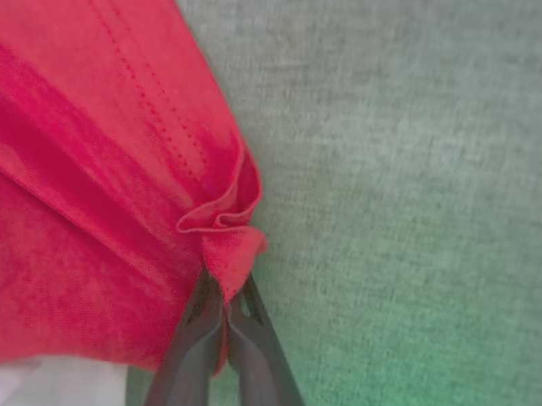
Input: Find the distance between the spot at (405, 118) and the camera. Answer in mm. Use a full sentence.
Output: The spot at (405, 118) sits 82 millimetres from the camera.
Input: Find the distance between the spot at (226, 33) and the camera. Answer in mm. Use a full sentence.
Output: The spot at (226, 33) sits 83 millimetres from the camera.
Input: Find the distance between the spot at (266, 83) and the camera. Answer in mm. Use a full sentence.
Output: The spot at (266, 83) sits 85 millimetres from the camera.
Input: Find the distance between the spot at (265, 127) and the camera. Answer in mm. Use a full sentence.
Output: The spot at (265, 127) sits 88 millimetres from the camera.
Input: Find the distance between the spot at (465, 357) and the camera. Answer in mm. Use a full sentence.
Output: The spot at (465, 357) sits 89 millimetres from the camera.
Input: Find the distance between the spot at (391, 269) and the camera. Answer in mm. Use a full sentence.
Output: The spot at (391, 269) sits 89 millimetres from the camera.
